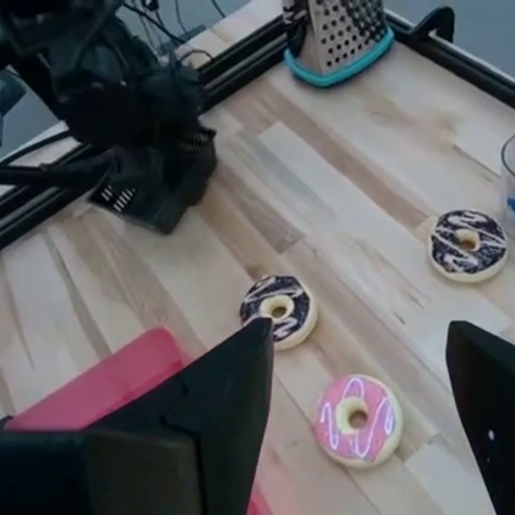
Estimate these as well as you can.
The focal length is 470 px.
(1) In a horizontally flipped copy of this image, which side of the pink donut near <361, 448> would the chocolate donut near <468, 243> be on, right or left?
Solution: left
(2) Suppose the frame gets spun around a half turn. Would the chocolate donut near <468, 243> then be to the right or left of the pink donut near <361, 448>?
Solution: left
